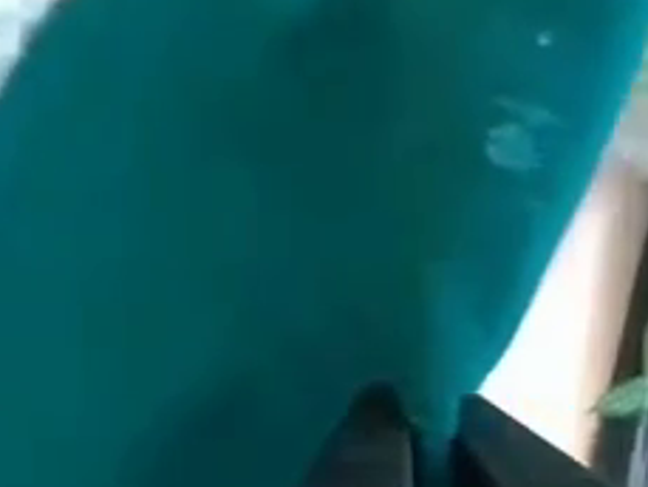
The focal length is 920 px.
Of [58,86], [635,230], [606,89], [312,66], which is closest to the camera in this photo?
[606,89]

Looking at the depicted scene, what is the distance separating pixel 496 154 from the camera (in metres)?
0.105

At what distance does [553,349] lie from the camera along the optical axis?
29.1 cm

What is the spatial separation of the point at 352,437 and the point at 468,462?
0.038ft

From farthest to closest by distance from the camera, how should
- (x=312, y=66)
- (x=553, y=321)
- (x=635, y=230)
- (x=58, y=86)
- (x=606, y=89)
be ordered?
1. (x=635, y=230)
2. (x=553, y=321)
3. (x=58, y=86)
4. (x=312, y=66)
5. (x=606, y=89)

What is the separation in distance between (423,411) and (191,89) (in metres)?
0.072

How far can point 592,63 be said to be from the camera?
0.105 metres

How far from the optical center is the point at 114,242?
5.68 inches

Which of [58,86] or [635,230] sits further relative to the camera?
[635,230]

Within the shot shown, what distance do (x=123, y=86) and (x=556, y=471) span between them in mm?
100

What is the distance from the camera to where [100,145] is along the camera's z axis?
0.150 metres

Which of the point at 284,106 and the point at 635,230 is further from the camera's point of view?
the point at 635,230

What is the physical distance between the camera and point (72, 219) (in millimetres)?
148

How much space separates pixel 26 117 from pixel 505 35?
0.087 meters

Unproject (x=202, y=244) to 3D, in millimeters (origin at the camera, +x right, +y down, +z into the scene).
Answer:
(-18, 0, 137)

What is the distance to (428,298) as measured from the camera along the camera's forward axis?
102mm

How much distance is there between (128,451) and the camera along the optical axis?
0.439 feet

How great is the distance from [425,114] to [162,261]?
4.9cm

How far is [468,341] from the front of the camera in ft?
0.323

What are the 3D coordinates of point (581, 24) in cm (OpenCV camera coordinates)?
(3.0, -2.5, 10.7)

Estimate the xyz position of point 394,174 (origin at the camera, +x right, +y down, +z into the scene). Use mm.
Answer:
(9, -8, 113)

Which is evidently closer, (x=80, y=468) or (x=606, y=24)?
(x=606, y=24)

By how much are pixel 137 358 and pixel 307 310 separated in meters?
0.032
